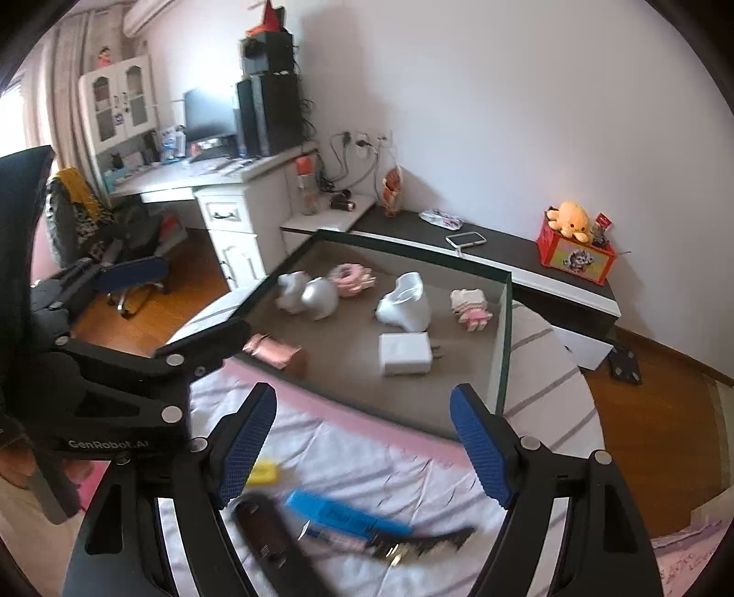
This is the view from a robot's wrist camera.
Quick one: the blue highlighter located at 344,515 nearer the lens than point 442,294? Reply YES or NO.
YES

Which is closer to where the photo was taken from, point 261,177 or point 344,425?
point 344,425

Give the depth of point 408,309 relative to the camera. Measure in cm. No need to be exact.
29cm

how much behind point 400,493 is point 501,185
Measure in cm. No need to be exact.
81cm

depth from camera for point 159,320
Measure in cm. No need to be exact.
136cm

